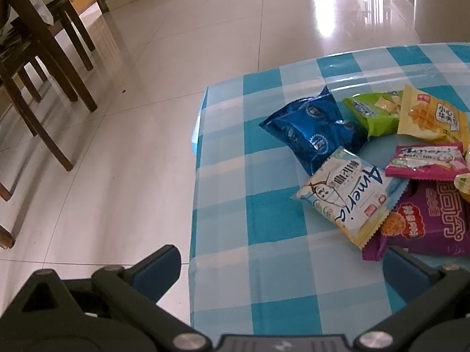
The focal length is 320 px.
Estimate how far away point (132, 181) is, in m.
0.782
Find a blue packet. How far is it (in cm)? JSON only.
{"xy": [315, 130], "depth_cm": 29.7}
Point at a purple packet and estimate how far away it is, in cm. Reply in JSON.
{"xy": [431, 223], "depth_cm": 22.3}
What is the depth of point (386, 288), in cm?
23.2
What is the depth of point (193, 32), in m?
1.355
